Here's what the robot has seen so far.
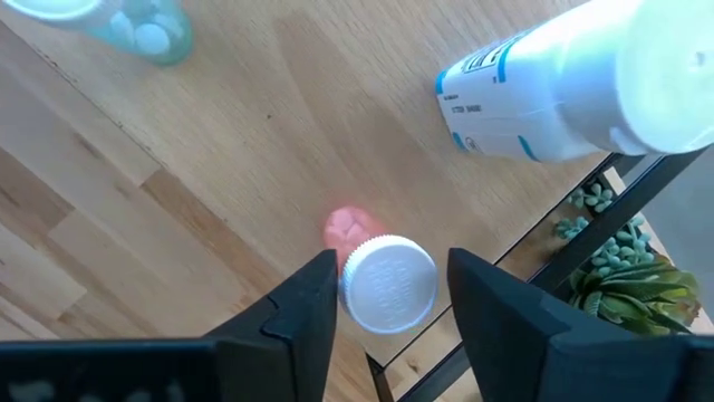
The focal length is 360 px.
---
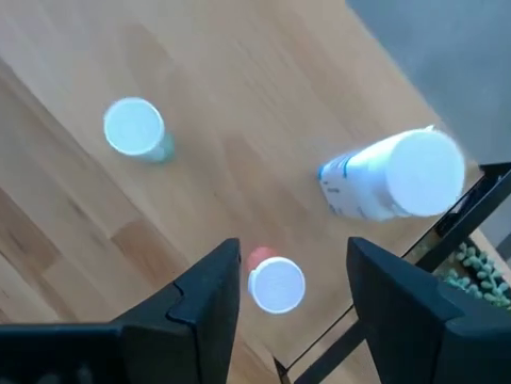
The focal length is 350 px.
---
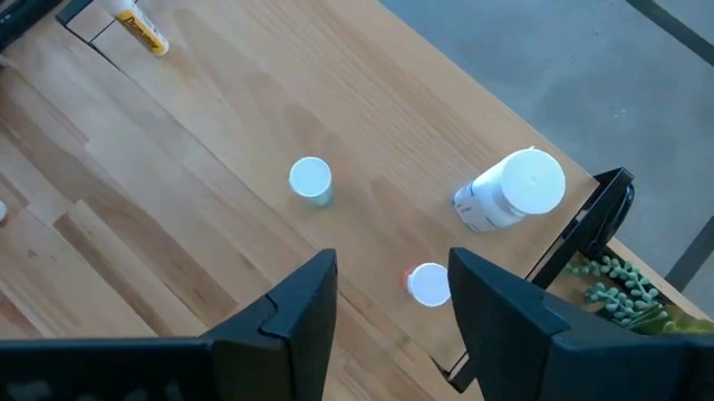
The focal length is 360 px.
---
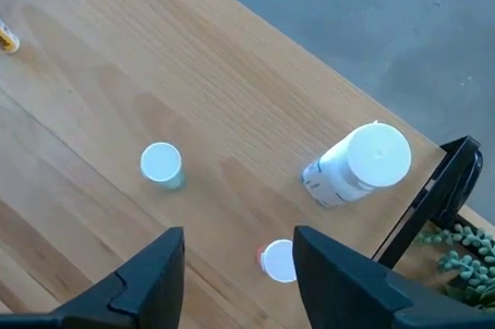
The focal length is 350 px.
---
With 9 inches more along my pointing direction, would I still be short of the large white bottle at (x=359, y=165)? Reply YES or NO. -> NO
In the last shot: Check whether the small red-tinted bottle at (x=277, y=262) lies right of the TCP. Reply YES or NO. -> YES
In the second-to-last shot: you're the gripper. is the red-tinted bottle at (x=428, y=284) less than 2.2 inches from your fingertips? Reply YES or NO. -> NO
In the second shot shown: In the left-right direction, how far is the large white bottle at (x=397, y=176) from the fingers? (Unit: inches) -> right by 1.8 inches
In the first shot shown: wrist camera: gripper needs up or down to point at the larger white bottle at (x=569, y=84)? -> up
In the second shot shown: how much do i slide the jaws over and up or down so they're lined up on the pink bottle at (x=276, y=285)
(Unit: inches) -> left by 0.2 inches, then down by 1.7 inches
